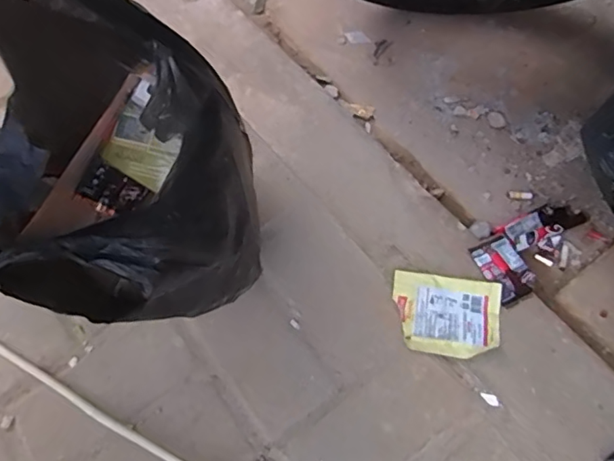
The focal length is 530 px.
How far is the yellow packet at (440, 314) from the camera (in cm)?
61.0
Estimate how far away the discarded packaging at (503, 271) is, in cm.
63.3
